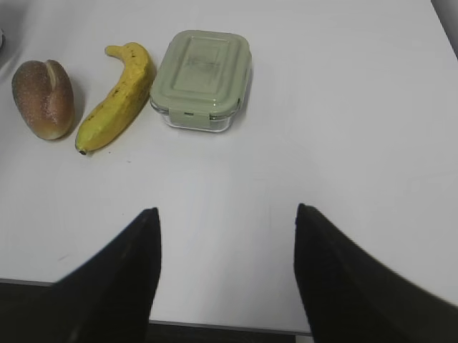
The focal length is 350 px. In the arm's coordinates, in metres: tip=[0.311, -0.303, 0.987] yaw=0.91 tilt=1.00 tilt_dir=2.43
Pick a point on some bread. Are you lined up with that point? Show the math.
Bread: at (41, 86)
Where the gripper would land if it went straight down: (204, 327)
Error right in the picture ≈ -0.191 m
Error up in the picture ≈ 0.248 m
Picture right, in the arm's axes = (cos(yaw), sin(yaw)) = (cos(0.91), sin(0.91)) = (0.614, 0.790)
Picture up, in the arm's axes = (-sin(yaw), cos(yaw)) = (-0.790, 0.614)
Move = error right * picture right + error up * picture up = -0.191 * (0.614, 0.790) + 0.248 * (-0.790, 0.614) = (-0.313, 0.001) m
New position = tip + move = (0.311, -0.303) + (-0.313, 0.001) = (-0.002, -0.302) m
Distance to move = sqrt((-0.313)^2 + 0.001^2) = 0.313 m
Lined up (within 0.02 m)? 0.313 >= 0.02, so no
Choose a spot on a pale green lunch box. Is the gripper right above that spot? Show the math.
Pale green lunch box: at (197, 92)
Where the gripper would land if it went straight down: (204, 327)
Error right in the picture ≈ -0.013 m
Error up in the picture ≈ 0.230 m
Picture right, in the arm's axes = (cos(yaw), sin(yaw)) = (cos(0.91), sin(0.91)) = (0.614, 0.790)
Picture up, in the arm's axes = (-sin(yaw), cos(yaw)) = (-0.790, 0.614)
Move = error right * picture right + error up * picture up = -0.013 * (0.614, 0.790) + 0.230 * (-0.790, 0.614) = (-0.190, 0.131) m
New position = tip + move = (0.311, -0.303) + (-0.190, 0.131) = (0.121, -0.172) m
Distance to move = sqrt((-0.190)^2 + 0.131^2) = 0.231 m
Lined up (within 0.02 m)? 0.231 >= 0.02, so no
